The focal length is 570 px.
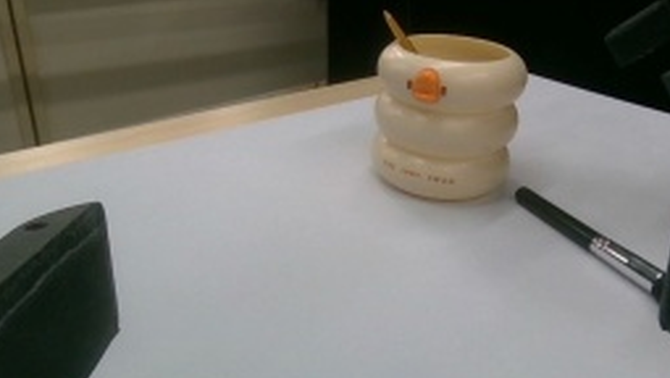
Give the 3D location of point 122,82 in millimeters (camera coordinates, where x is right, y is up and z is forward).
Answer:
(-582, 291, 1550)

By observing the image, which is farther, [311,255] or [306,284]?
[311,255]

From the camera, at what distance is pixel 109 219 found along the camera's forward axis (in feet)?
1.18

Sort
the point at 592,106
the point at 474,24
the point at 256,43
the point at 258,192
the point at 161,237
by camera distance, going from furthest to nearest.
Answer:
the point at 256,43, the point at 474,24, the point at 592,106, the point at 258,192, the point at 161,237

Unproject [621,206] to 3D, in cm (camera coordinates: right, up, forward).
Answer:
(20.5, -1.2, 40.8)

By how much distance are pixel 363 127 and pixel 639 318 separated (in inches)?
11.39

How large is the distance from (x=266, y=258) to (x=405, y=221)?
9.8 centimetres

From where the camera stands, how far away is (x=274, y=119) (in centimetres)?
53.1

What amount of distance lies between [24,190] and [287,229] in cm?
18.7

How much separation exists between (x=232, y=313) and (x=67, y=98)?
1384 mm

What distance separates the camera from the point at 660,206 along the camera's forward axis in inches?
16.15

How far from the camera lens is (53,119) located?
1.48 m

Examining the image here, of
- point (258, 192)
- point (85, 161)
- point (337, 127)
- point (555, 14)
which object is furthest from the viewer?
point (555, 14)

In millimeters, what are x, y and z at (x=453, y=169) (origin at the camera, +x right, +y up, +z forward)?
(80, 13, 386)

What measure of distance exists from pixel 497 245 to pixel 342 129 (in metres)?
0.21

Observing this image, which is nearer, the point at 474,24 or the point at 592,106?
the point at 592,106

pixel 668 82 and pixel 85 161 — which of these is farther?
pixel 85 161

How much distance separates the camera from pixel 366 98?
0.60 metres

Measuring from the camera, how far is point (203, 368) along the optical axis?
25.2 centimetres

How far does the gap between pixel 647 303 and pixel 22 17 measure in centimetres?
145.4

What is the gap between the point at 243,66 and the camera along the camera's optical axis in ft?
5.84

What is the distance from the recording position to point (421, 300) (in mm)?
303

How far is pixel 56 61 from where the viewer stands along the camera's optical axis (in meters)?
1.43
